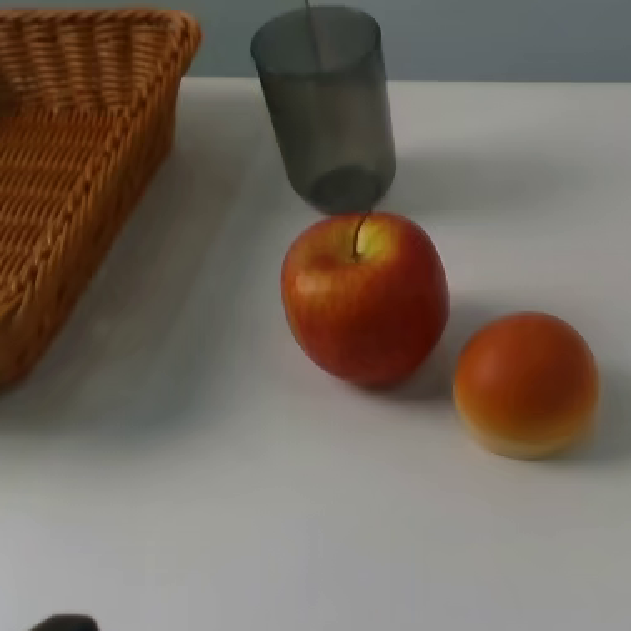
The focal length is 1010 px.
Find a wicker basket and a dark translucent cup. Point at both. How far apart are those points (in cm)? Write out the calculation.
Wicker basket: pixel (34, 183), depth ≈ 61.0 cm
Dark translucent cup: pixel (325, 104), depth ≈ 53.0 cm
Difference in the image plane ≈ 18.6 cm
Depth difference = 61.0 - 53.0 = 8.0 cm
Total distance = sqrt(difference in the image plane^2 + depth difference^2) = sqrt(18.6^2 + 8.0^2) = 20.2 cm
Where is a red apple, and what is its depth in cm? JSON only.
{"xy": [363, 297], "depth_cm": 45.3}
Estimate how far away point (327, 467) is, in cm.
47.0
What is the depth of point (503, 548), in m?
0.437
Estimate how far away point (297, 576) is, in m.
0.433
